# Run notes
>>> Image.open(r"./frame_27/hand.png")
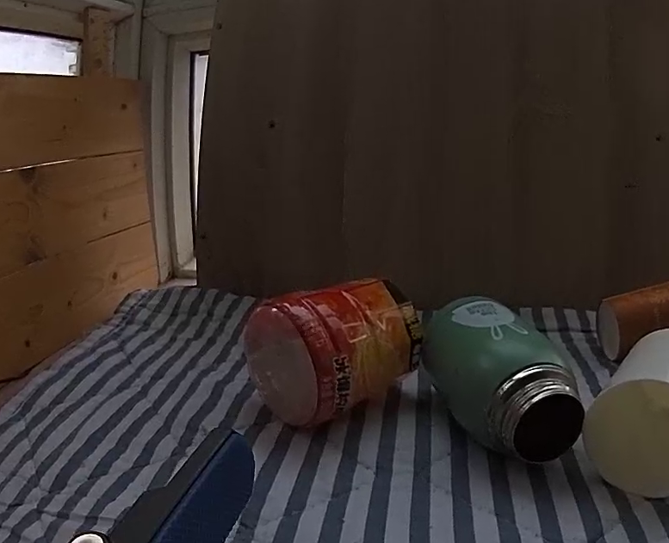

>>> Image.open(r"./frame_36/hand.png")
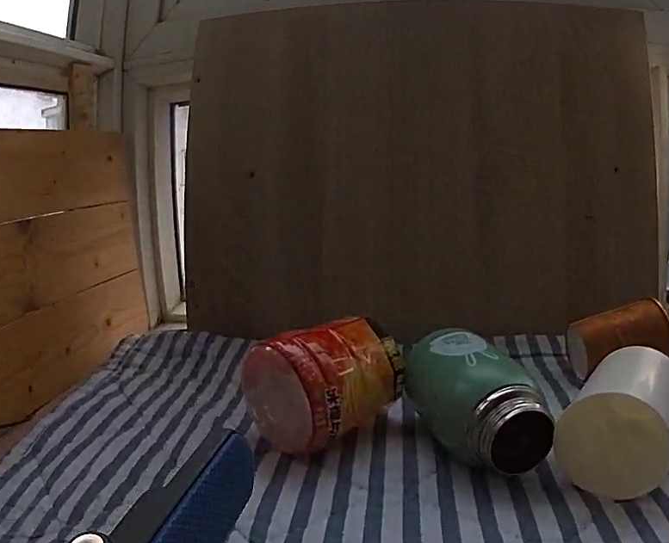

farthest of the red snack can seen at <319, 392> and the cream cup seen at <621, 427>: the red snack can
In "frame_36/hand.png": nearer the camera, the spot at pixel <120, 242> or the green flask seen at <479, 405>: the green flask seen at <479, 405>
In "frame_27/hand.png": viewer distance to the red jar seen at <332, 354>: 31 centimetres
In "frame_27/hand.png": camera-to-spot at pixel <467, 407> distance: 29 centimetres
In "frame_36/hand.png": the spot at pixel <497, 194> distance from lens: 55 centimetres
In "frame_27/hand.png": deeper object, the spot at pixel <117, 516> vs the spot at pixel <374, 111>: the spot at pixel <374, 111>
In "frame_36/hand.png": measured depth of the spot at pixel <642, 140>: 51 centimetres
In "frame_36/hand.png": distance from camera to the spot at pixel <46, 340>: 50 centimetres
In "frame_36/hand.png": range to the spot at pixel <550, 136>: 53 centimetres
